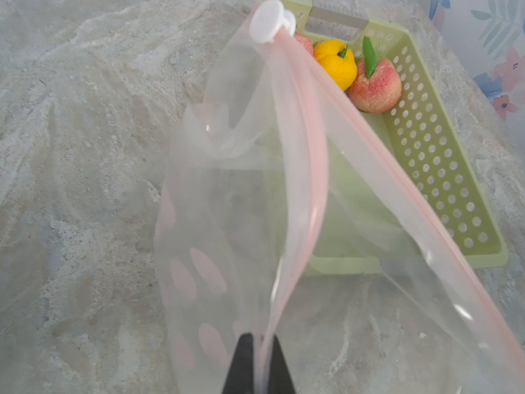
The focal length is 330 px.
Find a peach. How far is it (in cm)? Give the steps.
Pixel: (374, 94)
Opposite edges: (356, 78), (401, 93)
Apparent size = sqrt((401 - 356)^2 + (93 - 78)^2) = 47 px
True size: about 5.9 cm
Depth = focal length * true size / apparent size = 330 * 5.9 / 47 = 41.4 cm
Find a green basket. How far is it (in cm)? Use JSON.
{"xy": [422, 142], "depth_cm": 39.7}
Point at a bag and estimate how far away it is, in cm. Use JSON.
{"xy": [409, 368], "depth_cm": 30.1}
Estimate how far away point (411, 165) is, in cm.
40.9
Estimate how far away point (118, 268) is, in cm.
26.2
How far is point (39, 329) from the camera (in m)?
0.229
